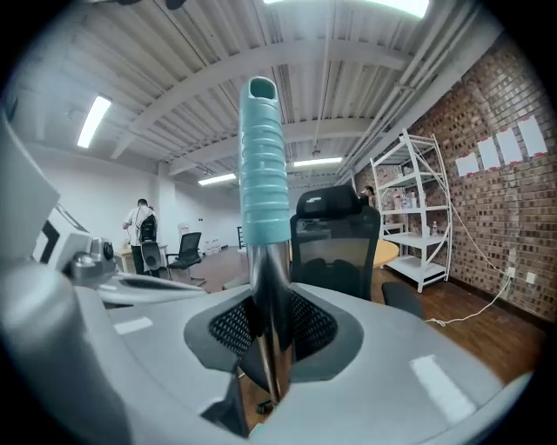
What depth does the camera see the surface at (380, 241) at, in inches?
42.1 in
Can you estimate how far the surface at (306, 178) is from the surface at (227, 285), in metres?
5.544 m
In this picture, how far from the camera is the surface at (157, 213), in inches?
109.1 in
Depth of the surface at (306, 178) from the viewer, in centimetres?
542.1 cm
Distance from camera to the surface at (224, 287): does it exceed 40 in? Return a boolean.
False
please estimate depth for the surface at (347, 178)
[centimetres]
451.8 cm
